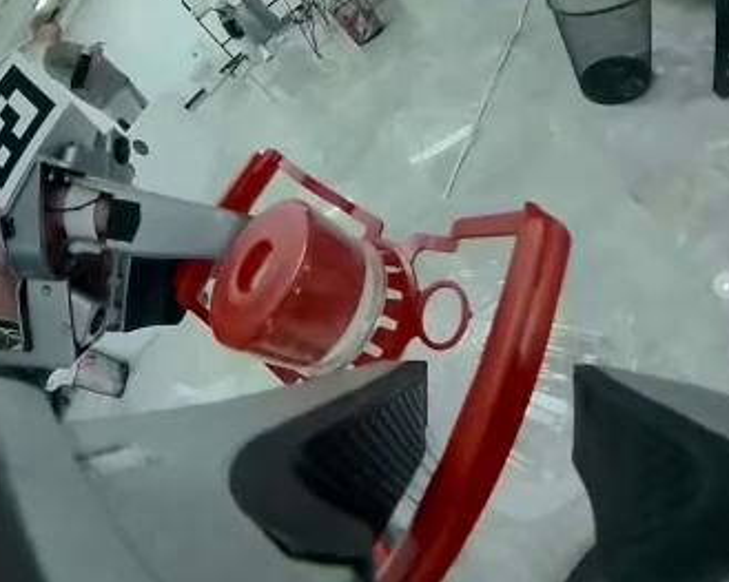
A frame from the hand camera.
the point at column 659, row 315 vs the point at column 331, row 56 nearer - The point at column 659, row 315.
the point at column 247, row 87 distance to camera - 2.936 metres.
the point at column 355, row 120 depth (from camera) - 1.243 metres.
